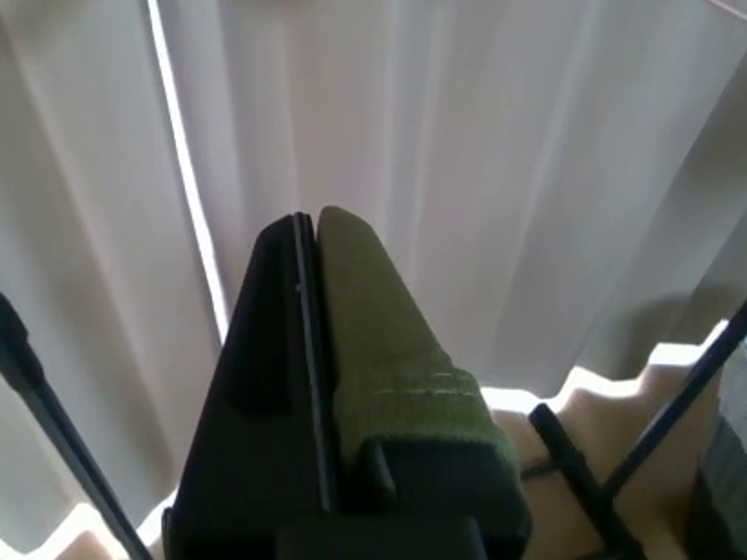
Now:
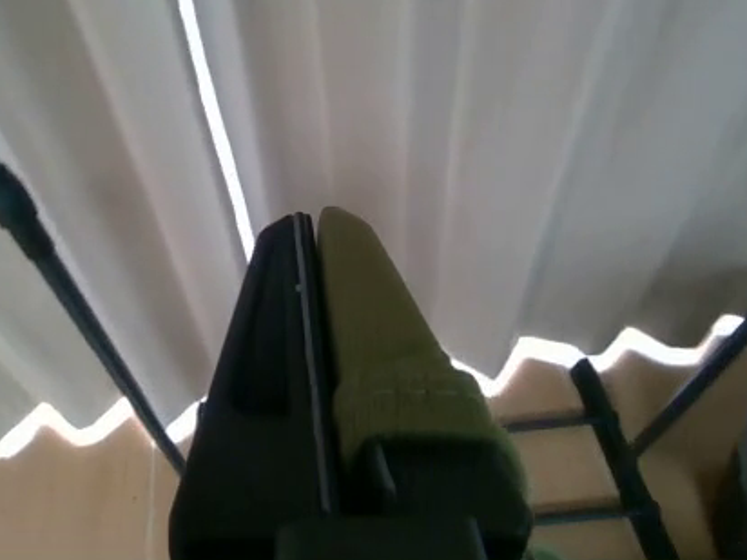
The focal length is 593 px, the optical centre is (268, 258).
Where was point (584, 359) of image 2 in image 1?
[542, 404]
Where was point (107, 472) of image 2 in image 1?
out of view
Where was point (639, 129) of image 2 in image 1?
[584, 183]
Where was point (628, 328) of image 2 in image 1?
[575, 367]
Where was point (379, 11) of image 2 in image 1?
[360, 89]
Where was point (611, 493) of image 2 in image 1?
[593, 539]
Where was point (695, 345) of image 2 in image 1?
[635, 376]
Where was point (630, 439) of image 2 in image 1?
[601, 480]
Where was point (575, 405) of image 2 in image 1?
[540, 452]
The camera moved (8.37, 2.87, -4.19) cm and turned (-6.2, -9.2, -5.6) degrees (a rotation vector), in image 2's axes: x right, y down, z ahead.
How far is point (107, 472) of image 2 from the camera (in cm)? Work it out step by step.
Match in image 1: out of view, so can't triangulate
Depth ≈ 115.8 cm
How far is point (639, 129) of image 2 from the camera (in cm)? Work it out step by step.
Match in image 1: (584, 183)
Lens distortion: small
With the camera's turn undone = (584, 183) rotated by (6.2, 9.2, 5.6) degrees = (737, 145)
Shift in x = 737 - 639 = 98 px
Pixels from centre = 737 - 268 = 469 px
Depth = (focal length · move right - pixels from centre · move ahead) / shift = (593 · 8.37 - 469 · (-4.19)) / 98 = (4963.41 - (-1965.11)) / 98 = 6928.52 / 98 = 70.7 cm
